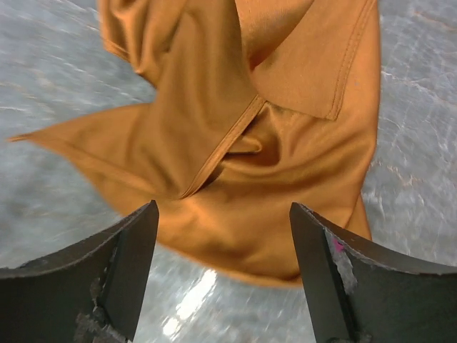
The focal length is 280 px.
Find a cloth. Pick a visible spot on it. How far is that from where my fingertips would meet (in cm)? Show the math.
Where the fingertips would meet: at (223, 211), depth ≈ 14.9 cm
Cloth: at (259, 123), depth ≈ 19.4 cm
Ahead = object depth − fingertip depth = 19.4 − 14.9 = 4.5 cm
Right of the fingertips ≈ 2.4 cm
Down from the fingertips ≈ -5.5 cm
Straight-line distance = √(ahead² + right² + down²) = √(4.5² + 2.4² + (-5.5)²) = 7.5 cm
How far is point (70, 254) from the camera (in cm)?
8.4
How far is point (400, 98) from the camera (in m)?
0.210
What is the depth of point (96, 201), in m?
0.221
